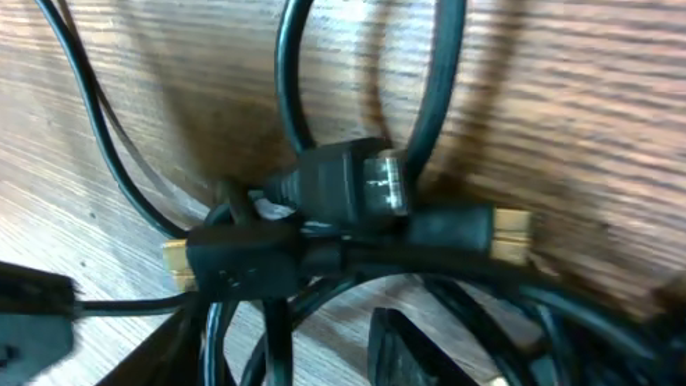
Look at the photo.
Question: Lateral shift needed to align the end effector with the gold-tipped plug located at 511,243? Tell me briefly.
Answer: Roughly 4.0cm to the right for the gold-tipped plug located at 511,243.

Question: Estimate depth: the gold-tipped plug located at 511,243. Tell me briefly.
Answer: I'd estimate 8.2cm.

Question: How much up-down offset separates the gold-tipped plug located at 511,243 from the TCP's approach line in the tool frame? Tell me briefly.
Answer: About 2.4cm up.

